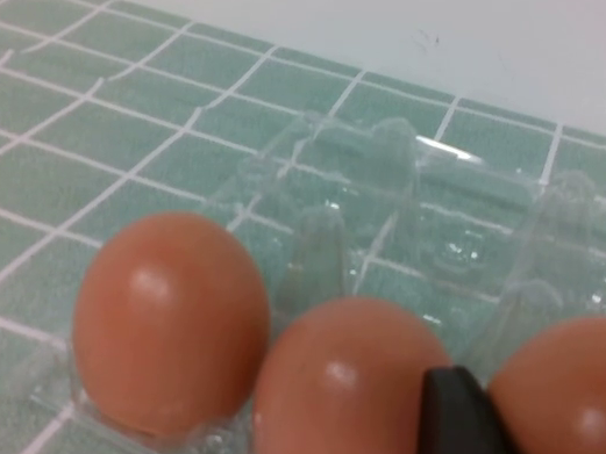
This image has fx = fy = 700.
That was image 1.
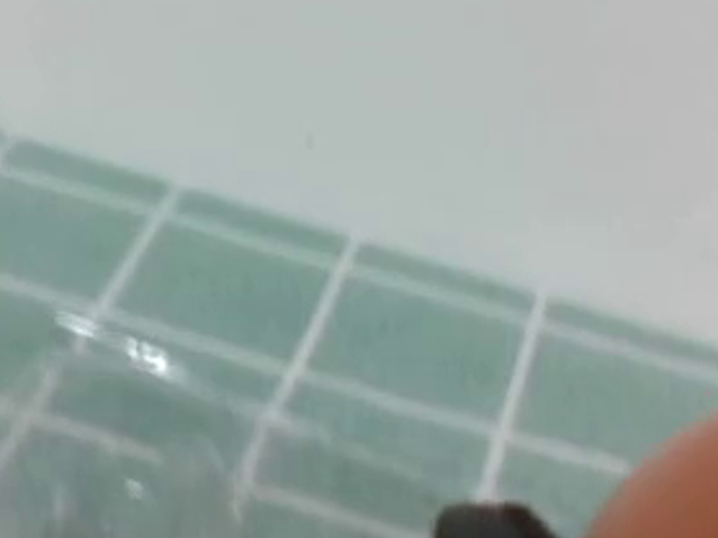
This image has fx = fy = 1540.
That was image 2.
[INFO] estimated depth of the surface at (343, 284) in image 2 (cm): 37.8
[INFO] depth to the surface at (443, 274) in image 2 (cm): 38.6
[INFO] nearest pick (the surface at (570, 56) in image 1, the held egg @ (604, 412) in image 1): held egg @ (604, 412) in image 1
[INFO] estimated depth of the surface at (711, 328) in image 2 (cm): 38.0
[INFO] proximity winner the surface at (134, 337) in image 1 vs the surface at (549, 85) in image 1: surface at (134, 337) in image 1
